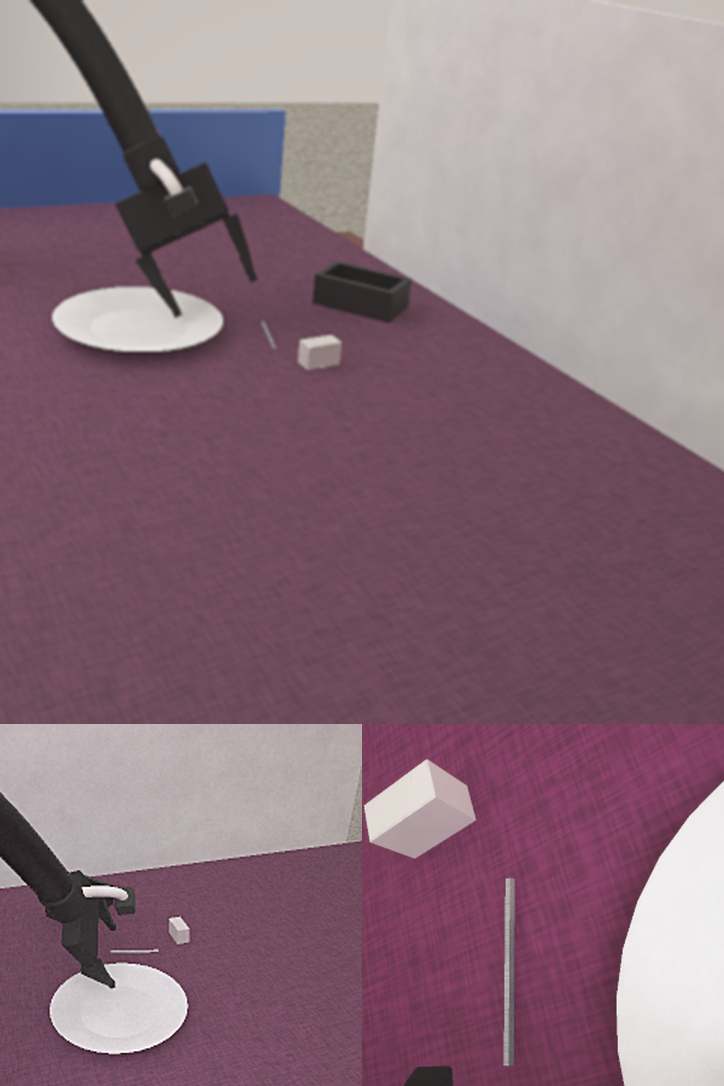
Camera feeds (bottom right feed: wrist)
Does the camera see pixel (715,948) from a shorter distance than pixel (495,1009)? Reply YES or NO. YES
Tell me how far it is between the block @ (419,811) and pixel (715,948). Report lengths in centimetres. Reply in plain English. Somewhere around 13.8 cm.
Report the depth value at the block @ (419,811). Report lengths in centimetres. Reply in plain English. I'd say 18.5 cm.
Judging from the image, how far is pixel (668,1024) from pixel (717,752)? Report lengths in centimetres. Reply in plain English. Around 10.2 cm, point to point.
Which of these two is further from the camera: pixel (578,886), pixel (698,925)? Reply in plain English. The farther one is pixel (578,886).
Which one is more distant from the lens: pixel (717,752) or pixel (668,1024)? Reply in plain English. I think pixel (717,752).
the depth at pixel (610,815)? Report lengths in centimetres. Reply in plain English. It's roughly 16.6 cm from the lens.
